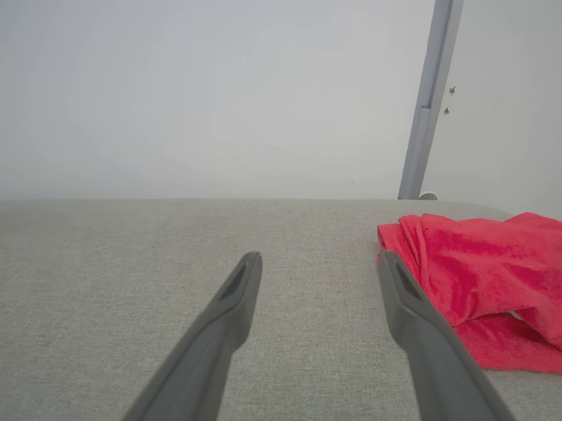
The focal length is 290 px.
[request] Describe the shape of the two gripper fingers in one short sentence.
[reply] They are long and tapered, narrowing to rounded tips.
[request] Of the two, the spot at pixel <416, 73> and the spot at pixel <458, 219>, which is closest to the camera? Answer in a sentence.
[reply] The nearer one is the spot at pixel <458, 219>.
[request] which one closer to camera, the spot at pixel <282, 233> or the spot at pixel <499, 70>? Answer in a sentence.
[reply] The spot at pixel <282, 233> is in front.
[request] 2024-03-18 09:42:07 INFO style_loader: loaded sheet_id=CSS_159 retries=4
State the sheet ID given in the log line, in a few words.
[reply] The sheet ID is CSS_159.
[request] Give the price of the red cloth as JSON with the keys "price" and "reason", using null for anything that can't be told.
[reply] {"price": null, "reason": "The photo doesn't show what the cloth cost."}
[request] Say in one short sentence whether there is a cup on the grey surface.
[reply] No, there is no cup on the grey surface.
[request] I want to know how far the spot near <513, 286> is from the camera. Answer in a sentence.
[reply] It's about 18.5 centimetres away.
